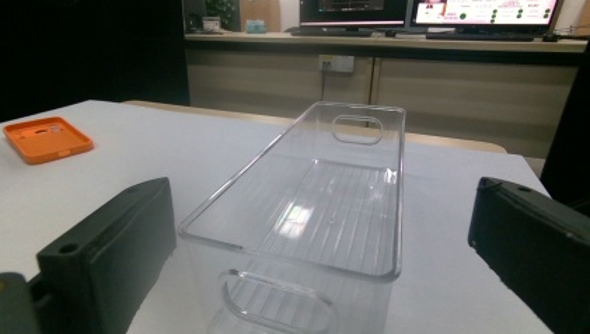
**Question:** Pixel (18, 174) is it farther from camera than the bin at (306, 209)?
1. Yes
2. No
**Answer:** 1.

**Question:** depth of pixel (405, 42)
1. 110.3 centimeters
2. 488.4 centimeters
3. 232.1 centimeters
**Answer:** 1.

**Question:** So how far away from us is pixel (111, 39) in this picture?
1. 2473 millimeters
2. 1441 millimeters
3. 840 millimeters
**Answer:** 2.

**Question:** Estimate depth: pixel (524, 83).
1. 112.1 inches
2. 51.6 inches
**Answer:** 2.

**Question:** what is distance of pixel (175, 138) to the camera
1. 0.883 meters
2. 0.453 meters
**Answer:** 2.

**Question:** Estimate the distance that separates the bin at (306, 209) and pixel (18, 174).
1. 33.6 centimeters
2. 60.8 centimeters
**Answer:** 1.

